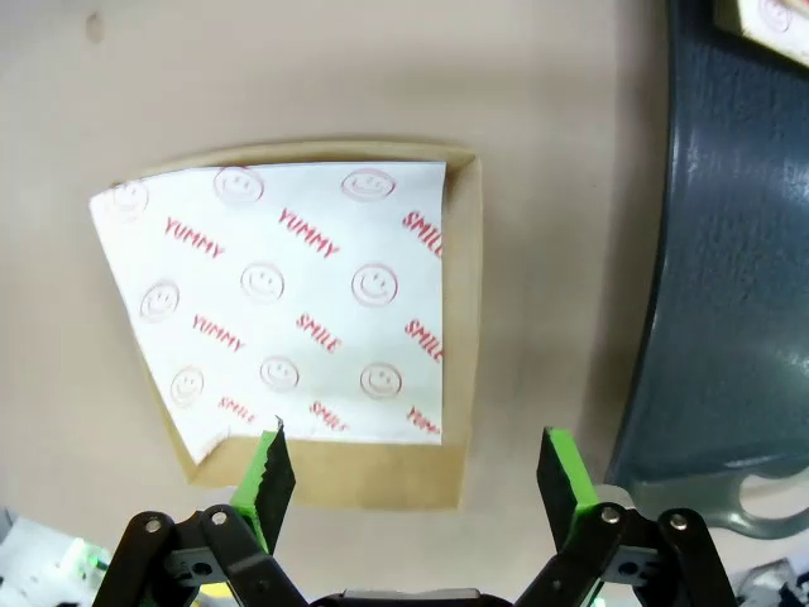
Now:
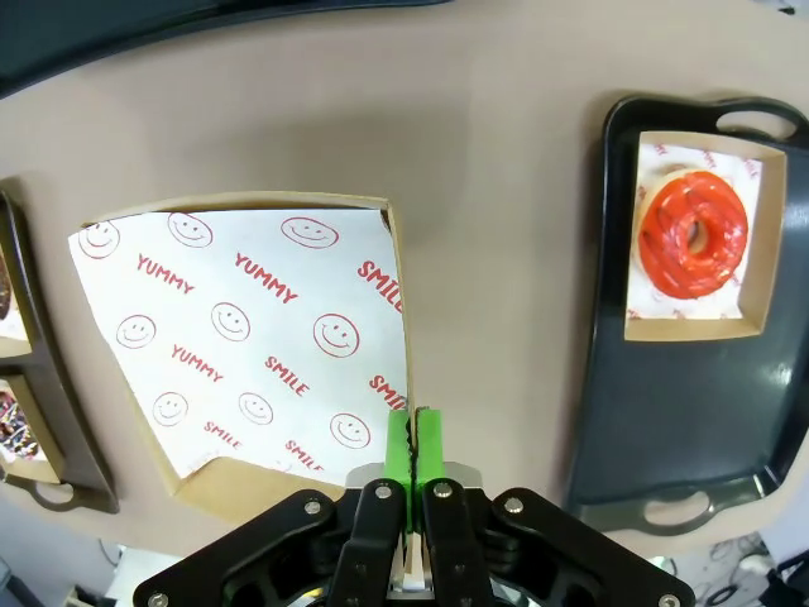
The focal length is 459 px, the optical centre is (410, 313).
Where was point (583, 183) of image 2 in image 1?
out of view
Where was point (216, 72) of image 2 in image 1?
out of view
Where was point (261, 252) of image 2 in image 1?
moved
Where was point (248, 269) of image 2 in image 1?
moved
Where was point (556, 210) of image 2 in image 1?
out of view
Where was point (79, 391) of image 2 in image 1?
out of view
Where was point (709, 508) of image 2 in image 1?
out of view
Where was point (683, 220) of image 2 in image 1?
out of view
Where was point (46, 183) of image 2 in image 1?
out of view
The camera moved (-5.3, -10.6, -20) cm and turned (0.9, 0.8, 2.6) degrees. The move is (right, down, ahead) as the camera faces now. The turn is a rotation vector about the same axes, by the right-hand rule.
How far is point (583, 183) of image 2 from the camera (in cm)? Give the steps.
In image 1: out of view, so can't triangulate
Depth ≈ 28.0 cm
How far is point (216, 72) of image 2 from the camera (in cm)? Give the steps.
In image 1: out of view, so can't triangulate
Depth ≈ 27.0 cm
